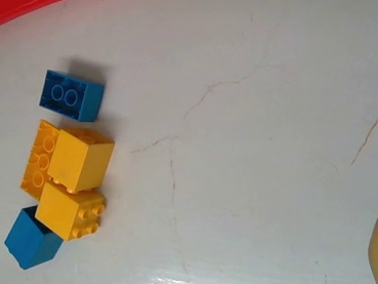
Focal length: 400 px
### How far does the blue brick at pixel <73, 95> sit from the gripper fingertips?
24.7cm.

